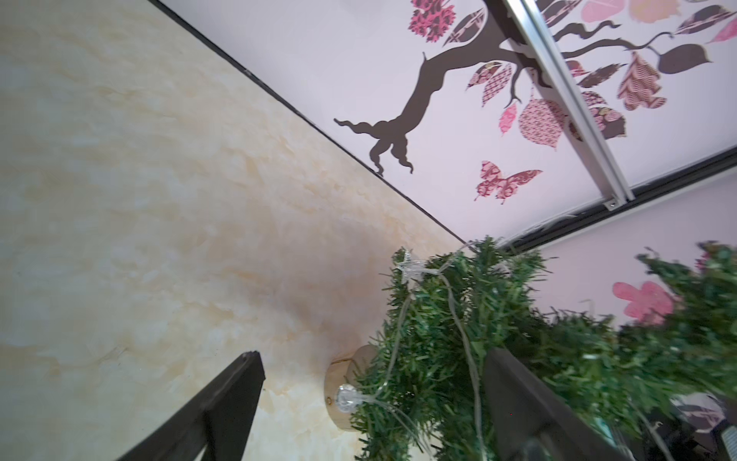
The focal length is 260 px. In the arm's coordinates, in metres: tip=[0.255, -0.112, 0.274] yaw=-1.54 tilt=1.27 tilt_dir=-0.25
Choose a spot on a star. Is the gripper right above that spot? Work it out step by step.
Star: at (407, 265)
Going straight down, the gripper lands at: (192, 418)
Offset right in the picture ≈ 0.106 m
Offset up in the picture ≈ 0.112 m
Picture right, in the arm's axes = (cos(yaw), sin(yaw)) = (cos(-1.54), sin(-1.54)) = (0.031, -1.000)
Picture up, in the arm's axes = (-sin(yaw), cos(yaw)) = (1.000, 0.031)
Move = offset right × picture right + offset up × picture up = 0.106 × (0.031, -1.000) + 0.112 × (1.000, 0.031) = (0.115, -0.103) m
Goal = tip + move = (0.255, -0.112) + (0.115, -0.103) = (0.370, -0.215) m
Distance to move = √(0.115² + (-0.103)²) = 0.154 m
Lined up (within 0.02 m)? 0.154 ≥ 0.02, so no
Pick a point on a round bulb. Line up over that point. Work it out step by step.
Round bulb: at (346, 396)
Going straight down, the gripper lands at: (192, 418)
Offset right in the picture ≈ 0.063 m
Offset up in the picture ≈ 0.006 m
Picture right, in the arm's axes = (cos(yaw), sin(yaw)) = (cos(-1.54), sin(-1.54)) = (0.031, -1.000)
Picture up, in the arm's axes = (-sin(yaw), cos(yaw)) = (1.000, 0.031)
Move = offset right × picture right + offset up × picture up = 0.063 × (0.031, -1.000) + 0.006 × (1.000, 0.031) = (0.008, -0.063) m
Goal = tip + move = (0.255, -0.112) + (0.008, -0.063) = (0.263, -0.175) m
Distance to move = √(0.008² + (-0.063)²) = 0.064 m
Lined up already (within 0.02 m)? 0.064 ≥ 0.02, so no
